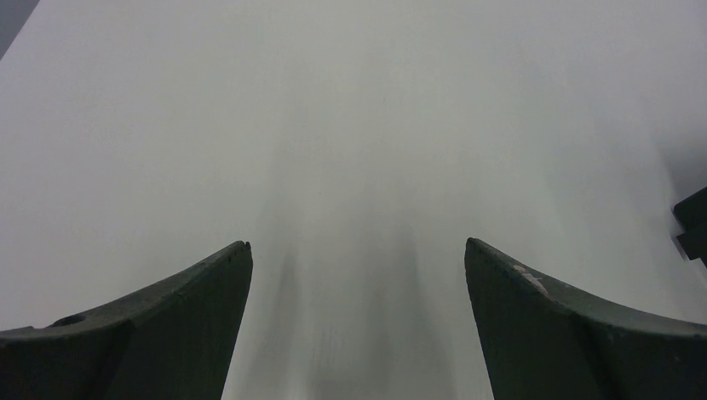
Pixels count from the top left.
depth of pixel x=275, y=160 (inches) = 9
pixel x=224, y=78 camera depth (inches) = 10
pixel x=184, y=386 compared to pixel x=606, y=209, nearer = pixel x=184, y=386
